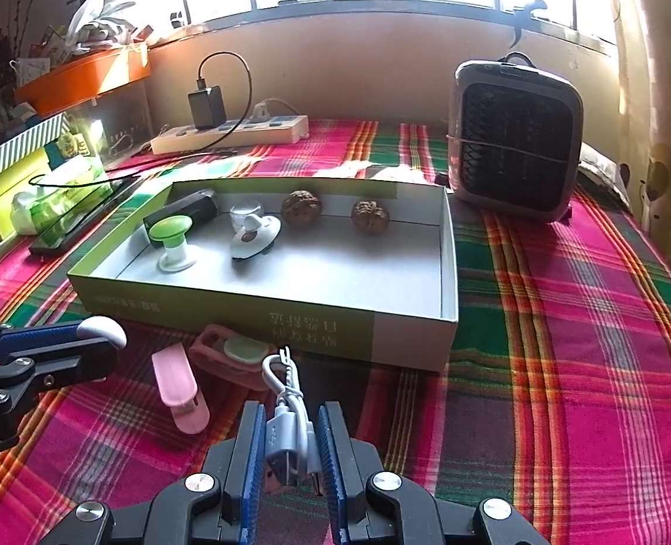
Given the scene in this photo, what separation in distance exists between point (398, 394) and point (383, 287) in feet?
0.249

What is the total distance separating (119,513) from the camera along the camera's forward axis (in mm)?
57

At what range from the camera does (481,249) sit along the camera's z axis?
25.9 cm

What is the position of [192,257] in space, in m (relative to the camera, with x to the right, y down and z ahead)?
(-0.105, -0.013, 0.255)

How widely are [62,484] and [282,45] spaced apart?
2.163 ft

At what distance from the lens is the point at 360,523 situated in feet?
0.212

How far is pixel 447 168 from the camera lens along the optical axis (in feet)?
1.293

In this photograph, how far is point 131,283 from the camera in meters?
0.181

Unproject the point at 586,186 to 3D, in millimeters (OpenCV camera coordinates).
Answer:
(327, -121, 379)

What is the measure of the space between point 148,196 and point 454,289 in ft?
1.155

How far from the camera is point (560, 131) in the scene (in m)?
0.230

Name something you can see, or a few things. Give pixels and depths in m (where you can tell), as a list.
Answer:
- white cable (288, 433)
- plaid cloth (585, 398): 0.152 m

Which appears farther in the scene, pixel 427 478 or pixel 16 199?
pixel 16 199

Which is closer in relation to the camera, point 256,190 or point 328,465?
point 328,465

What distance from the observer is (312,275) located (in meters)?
0.235

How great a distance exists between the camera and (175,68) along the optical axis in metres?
0.587

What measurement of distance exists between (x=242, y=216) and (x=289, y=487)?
0.212 meters

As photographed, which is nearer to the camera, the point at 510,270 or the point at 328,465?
the point at 328,465
